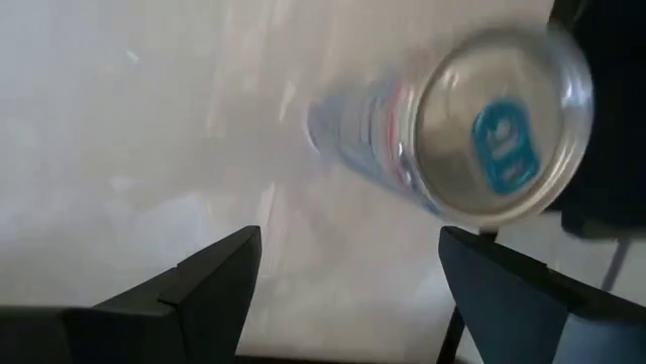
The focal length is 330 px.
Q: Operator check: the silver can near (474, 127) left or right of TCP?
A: Right
